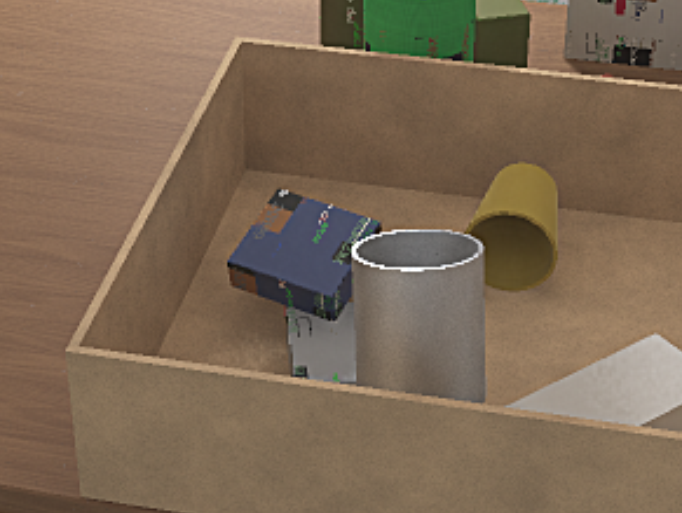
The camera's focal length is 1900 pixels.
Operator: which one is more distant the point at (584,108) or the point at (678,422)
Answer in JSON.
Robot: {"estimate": "point at (584,108)"}
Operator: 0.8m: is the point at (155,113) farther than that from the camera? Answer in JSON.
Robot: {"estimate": true}
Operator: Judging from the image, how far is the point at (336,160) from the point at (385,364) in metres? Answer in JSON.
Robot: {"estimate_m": 0.35}
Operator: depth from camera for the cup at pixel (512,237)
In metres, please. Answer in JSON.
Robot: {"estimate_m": 1.43}
